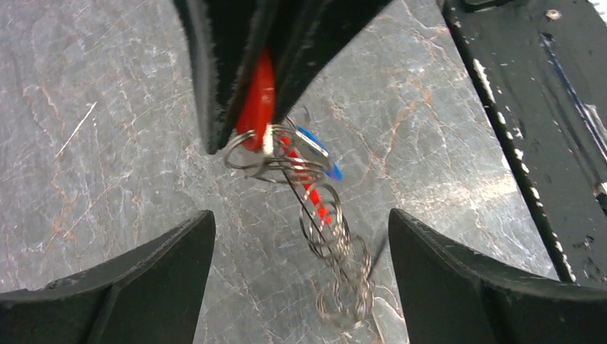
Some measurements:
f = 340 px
### Compare the depth of the spot at (504,179) and the spot at (342,92). Which is farther?
A) the spot at (504,179) B) the spot at (342,92)
B

### Say how far the spot at (504,179) is from the spot at (77,168).
A) 0.192 metres B) 0.791 metres C) 0.390 metres
C

### What's the depth to the spot at (77,168)?
A) 0.684 metres B) 0.336 metres
B

### depth check: the spot at (506,331) beyond the spot at (441,53)?
A) No B) Yes
A

